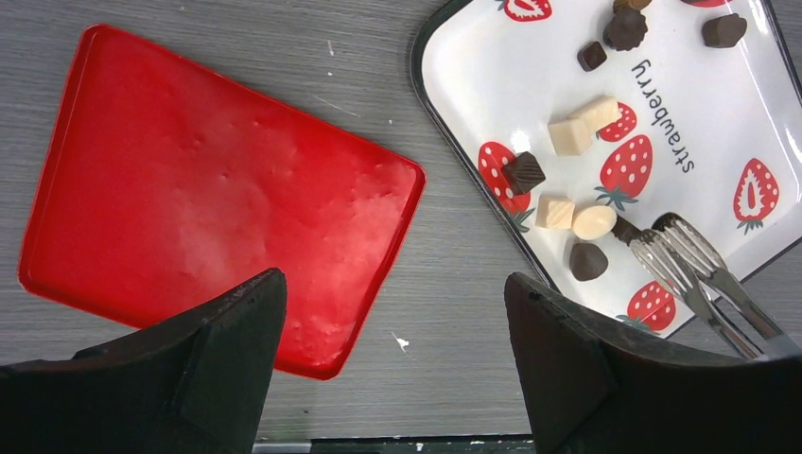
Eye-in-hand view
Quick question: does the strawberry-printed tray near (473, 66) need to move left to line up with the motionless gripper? Yes.
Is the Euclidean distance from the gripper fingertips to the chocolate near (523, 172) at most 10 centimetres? No.
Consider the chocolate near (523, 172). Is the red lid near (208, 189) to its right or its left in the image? Left.
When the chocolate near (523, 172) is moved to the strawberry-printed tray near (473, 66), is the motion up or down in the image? Up.
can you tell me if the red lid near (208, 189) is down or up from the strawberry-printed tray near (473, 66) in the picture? Down.
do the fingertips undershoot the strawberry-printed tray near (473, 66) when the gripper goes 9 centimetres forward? Yes.
